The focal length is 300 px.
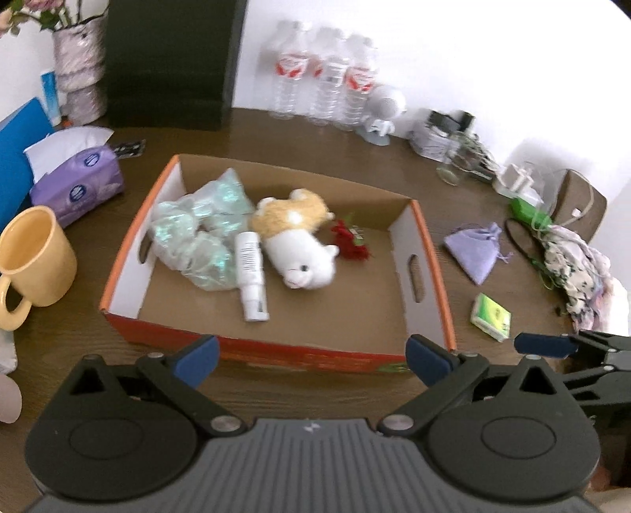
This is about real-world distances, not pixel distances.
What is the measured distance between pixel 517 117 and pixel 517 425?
89.9cm

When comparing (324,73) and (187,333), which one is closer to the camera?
(187,333)

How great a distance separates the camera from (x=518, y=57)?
0.46 metres

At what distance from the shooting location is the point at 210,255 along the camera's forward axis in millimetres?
295

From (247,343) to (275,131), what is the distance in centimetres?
46.5

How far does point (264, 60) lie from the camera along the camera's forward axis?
1.670ft

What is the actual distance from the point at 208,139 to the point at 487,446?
1.865ft

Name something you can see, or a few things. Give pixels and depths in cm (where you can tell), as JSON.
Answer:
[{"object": "orange cardboard box", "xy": [436, 272], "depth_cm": 31.6}, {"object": "dark brown wooden table", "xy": [316, 134], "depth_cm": 57.9}, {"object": "red flower", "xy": [349, 241], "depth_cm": 35.8}, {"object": "plush toy", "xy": [296, 241], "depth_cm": 32.1}, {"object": "clear plastic bag", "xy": [197, 233]}, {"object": "white spray bottle", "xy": [252, 272], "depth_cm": 30.7}]

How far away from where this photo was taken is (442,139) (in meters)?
0.61

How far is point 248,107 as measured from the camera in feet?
1.96

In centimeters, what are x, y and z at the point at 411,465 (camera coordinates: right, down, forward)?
(1.9, 3.8, 4.4)

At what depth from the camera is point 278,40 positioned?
0.47 metres

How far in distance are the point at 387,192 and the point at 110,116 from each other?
56.0 cm

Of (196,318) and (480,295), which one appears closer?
(196,318)

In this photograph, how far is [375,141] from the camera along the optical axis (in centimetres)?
62.0

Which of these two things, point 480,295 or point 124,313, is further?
point 480,295

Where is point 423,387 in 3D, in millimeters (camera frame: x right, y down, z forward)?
(129, 143, 309)

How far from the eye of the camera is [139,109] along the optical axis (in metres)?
0.44
